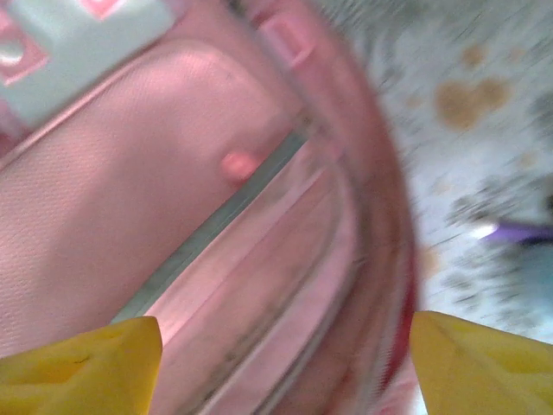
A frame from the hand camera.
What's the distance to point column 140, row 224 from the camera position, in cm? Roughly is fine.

16

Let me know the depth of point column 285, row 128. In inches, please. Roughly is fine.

7

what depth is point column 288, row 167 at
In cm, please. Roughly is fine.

17

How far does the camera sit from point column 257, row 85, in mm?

183

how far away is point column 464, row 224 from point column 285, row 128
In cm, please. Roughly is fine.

19

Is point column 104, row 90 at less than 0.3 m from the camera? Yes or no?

Yes

